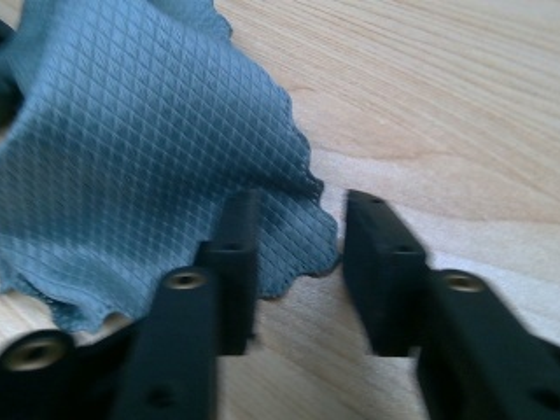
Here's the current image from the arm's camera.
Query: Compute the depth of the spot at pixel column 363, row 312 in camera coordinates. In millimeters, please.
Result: 82 millimeters
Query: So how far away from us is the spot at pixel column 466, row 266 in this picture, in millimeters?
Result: 111 millimeters
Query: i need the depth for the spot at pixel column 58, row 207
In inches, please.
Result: 3.7 inches
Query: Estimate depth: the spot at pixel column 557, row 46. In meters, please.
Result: 0.151 meters
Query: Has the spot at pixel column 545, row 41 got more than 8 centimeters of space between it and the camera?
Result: Yes
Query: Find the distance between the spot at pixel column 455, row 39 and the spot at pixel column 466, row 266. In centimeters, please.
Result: 9.6 centimeters
